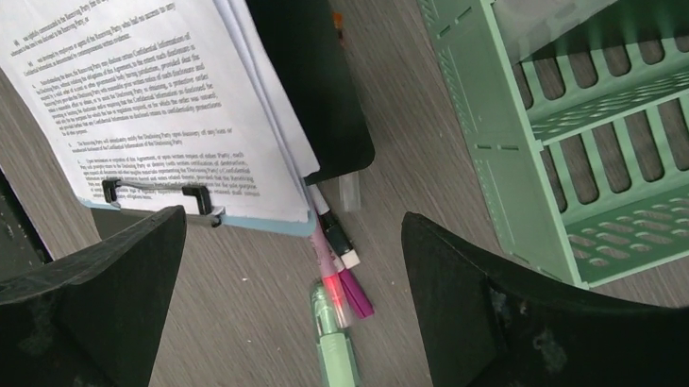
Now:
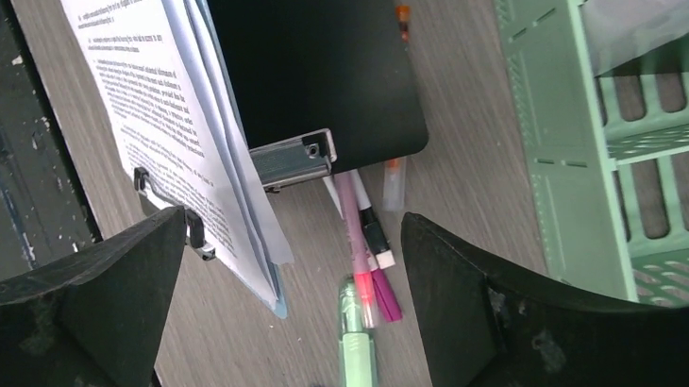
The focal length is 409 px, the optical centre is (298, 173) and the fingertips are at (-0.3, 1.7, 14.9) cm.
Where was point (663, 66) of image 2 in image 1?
[574, 47]
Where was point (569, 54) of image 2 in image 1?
[489, 47]
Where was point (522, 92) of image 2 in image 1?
[455, 84]
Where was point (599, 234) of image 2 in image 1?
[538, 210]
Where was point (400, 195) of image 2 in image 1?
[356, 196]
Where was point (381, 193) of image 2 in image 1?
[338, 195]
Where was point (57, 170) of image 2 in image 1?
[5, 217]
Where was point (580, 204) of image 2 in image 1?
[518, 184]
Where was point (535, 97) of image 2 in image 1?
[466, 88]
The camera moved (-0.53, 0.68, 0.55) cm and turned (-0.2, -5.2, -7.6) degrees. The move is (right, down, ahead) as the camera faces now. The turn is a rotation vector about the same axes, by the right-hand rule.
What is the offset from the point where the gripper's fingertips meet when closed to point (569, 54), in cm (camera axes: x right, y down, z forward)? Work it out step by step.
Same point in image 1: (489, 47)
Lens distortion: small, but the point shifts too little to triangulate reliably
Estimated depth: about 19.9 cm
Right of the camera: about 13.3 cm
Down from the camera: about -5.9 cm
Offset = (right, down, depth) - fingertips = (13.3, -5.9, 19.9) - (-0.3, 1.7, 14.9) = (13.6, -7.6, 5.0) cm
Would the fingertips close on that exact spot? no
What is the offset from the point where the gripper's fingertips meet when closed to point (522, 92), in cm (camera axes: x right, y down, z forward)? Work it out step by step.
Same point in image 1: (455, 84)
Lens distortion: small, but the point shifts too little to triangulate reliably
Estimated depth: about 26.4 cm
Right of the camera = (x - centre x) * depth / focal length = (522 - 298) * 26.4 / 409 = 14.5 cm
Down from the camera = (y - centre y) * depth / focal length = (92 - 173) * 26.4 / 409 = -5.2 cm
Offset = (right, down, depth) - fingertips = (14.5, -5.2, 26.4) - (-0.3, 1.7, 14.9) = (14.8, -6.9, 11.5) cm
Would the fingertips close on that exact spot? no
